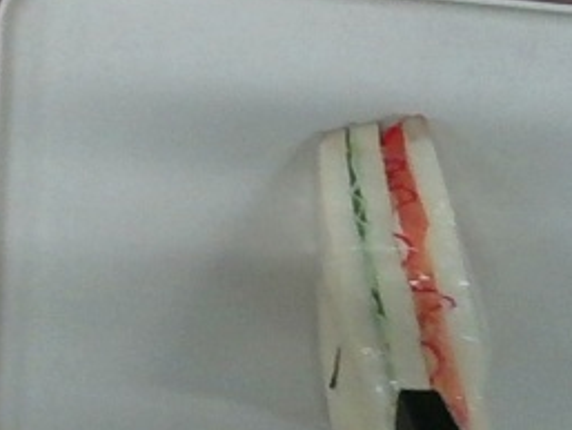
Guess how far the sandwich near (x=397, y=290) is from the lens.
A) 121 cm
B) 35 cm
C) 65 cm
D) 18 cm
B
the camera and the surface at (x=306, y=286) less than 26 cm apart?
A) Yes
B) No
B
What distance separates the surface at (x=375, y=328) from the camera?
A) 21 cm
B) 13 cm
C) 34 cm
C
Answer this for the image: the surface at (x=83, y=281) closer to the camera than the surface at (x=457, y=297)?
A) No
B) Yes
A
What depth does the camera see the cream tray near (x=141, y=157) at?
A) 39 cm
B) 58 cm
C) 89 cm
A
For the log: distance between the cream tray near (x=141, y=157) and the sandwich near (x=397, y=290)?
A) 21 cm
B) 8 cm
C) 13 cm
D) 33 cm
C
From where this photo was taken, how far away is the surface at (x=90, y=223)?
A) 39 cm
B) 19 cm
A
